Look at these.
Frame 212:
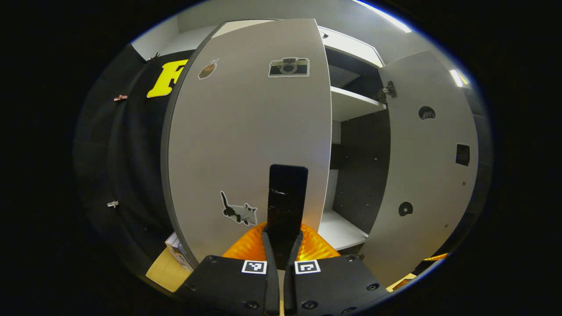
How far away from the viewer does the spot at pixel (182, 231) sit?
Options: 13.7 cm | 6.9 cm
13.7 cm
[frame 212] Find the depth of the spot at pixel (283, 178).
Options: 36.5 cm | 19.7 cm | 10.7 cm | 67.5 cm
10.7 cm
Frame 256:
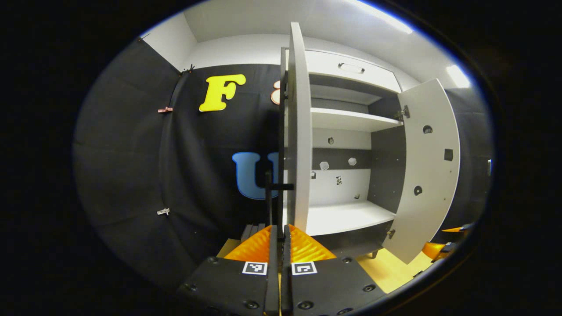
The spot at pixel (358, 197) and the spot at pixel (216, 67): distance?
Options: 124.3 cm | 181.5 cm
124.3 cm
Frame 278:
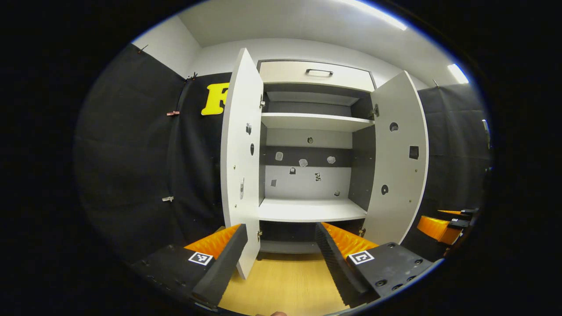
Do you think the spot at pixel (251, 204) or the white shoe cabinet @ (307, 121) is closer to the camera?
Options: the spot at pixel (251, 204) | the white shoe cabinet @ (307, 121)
the spot at pixel (251, 204)
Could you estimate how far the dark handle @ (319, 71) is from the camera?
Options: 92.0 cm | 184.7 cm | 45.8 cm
45.8 cm
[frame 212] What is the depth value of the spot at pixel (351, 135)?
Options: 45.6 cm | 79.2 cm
45.6 cm
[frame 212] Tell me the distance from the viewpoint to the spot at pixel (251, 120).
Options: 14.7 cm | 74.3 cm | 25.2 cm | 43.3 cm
14.7 cm
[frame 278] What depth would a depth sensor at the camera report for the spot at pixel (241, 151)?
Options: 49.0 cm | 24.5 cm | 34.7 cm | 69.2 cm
34.7 cm
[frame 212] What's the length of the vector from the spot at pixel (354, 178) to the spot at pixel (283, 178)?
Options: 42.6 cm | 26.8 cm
42.6 cm
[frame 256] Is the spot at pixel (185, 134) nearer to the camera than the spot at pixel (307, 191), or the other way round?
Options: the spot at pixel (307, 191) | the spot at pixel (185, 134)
the spot at pixel (307, 191)
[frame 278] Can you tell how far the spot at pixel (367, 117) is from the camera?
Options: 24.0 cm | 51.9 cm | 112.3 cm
51.9 cm
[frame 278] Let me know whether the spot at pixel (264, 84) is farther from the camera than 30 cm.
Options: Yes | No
Yes
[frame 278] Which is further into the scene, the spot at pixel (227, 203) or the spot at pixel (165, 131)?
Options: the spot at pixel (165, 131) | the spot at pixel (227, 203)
the spot at pixel (165, 131)
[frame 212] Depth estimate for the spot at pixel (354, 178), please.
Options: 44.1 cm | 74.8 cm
44.1 cm
